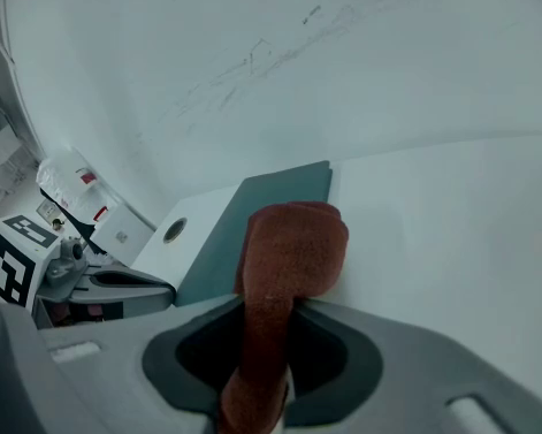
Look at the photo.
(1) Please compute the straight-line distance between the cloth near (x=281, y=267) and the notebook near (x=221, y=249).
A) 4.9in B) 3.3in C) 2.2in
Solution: A
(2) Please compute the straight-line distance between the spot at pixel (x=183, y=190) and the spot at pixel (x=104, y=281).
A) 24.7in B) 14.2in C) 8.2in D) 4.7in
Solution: B
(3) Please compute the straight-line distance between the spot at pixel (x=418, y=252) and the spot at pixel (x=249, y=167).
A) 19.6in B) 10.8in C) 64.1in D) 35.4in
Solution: B
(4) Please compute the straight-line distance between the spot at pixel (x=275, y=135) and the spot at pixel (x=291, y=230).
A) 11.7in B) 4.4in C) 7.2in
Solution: C
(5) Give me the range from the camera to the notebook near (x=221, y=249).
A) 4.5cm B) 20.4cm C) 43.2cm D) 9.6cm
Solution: B
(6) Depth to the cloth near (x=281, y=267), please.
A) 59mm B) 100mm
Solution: B
